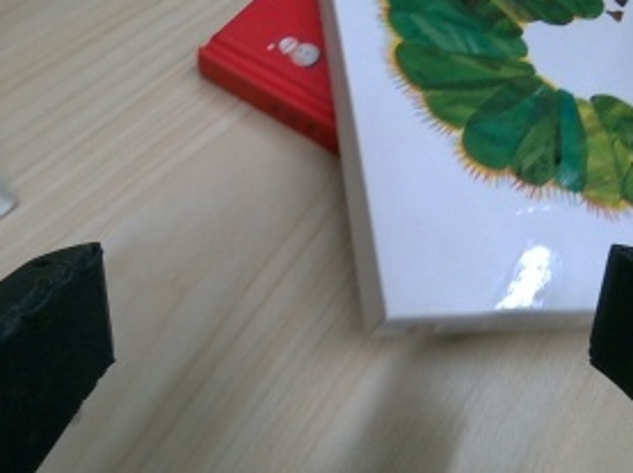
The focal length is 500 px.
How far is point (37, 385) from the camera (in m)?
0.064
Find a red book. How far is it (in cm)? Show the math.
Pixel: (263, 58)
Endpoints: (202, 71), (322, 53)
Apparent size = √((322 - 202)² + (71 - 53)²) = 121 px
Physical size ≈ 3.9 cm
Distance from the camera = focal length × physical size / apparent size = 500 × 3.9 / 121 = 16.1 cm
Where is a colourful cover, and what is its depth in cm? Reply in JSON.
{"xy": [549, 140], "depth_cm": 13.8}
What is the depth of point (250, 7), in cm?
16.5
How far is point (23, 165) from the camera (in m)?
0.137
